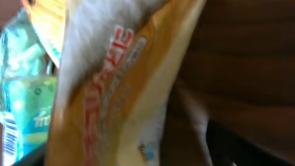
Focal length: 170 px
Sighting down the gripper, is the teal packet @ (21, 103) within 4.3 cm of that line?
No.

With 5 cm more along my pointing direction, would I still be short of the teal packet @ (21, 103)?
No.

